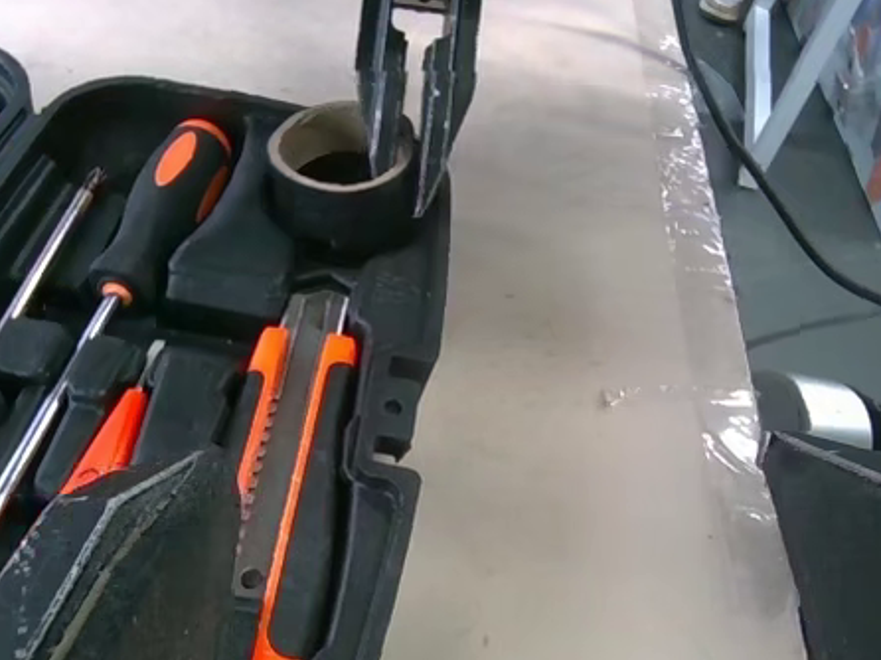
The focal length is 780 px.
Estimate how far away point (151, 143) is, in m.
0.26
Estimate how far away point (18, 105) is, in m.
0.26
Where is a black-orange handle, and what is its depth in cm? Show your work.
Position in the image: (176, 188)
Endpoints: (131, 192), (191, 231)
Size in the image = √((191 - 131)² + (231 - 192)²) = 72 px
Physical size ≈ 2.2 cm
Distance from the camera = focal length × physical size / size in the image = 780 × 2.2 / 72 = 23.8 cm
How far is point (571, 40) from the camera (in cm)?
36.1
